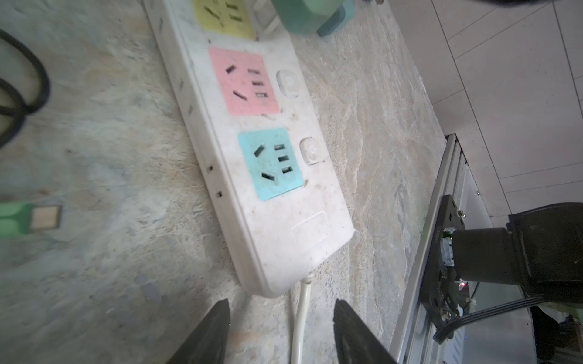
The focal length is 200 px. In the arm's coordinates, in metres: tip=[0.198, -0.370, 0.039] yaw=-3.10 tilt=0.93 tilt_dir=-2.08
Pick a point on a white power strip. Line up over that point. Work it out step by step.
White power strip: at (253, 132)
Going straight down, the gripper lands at: (247, 300)
Offset right in the image ≈ -0.017 m (as if seen from straight overhead; perspective puts the point's pixel right of the landing spot)
Offset up in the image ≈ 0.083 m
Image right, in the arm's axes = (cos(yaw), sin(yaw)) = (cos(-3.10), sin(-3.10)) = (-0.999, -0.042)
Image up, in the arm's axes = (-sin(yaw), cos(yaw)) = (0.042, -0.999)
Move = offset right × image right + offset up × image up = -0.017 × (-0.999, -0.042) + 0.083 × (0.042, -0.999) = (0.020, -0.082) m
New position = tip + move = (0.198, -0.370) + (0.020, -0.082) = (0.218, -0.452) m
Length of the move = √(0.020² + (-0.082)²) = 0.084 m
Already lined up (within 0.02 m)? 0.084 ≥ 0.02, so no
